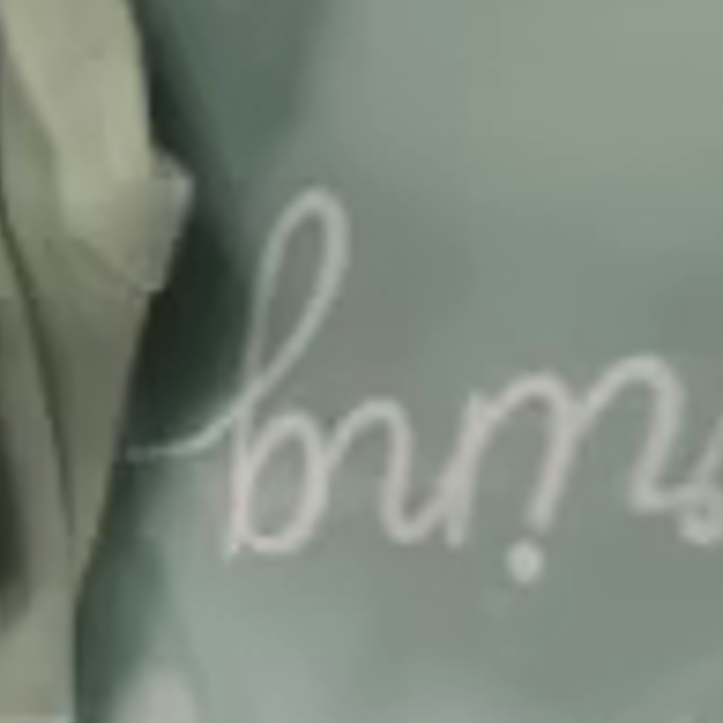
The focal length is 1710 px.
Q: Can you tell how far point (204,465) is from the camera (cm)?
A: Roughly 20 centimeters from the viewpoint.
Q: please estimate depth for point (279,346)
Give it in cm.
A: 19 centimeters from the camera.
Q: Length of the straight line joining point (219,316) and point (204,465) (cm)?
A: About 2 centimeters apart.
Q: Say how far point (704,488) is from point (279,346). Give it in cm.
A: It's about 5 centimeters.
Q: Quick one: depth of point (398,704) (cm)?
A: 20 centimeters or so.
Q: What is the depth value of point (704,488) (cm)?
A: Approximately 17 centimeters.
